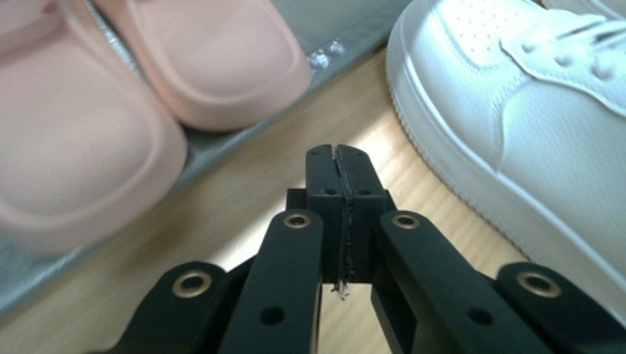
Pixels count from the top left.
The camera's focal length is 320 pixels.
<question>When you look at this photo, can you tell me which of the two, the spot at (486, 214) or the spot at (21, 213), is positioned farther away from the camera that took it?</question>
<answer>The spot at (486, 214) is the more distant one.</answer>
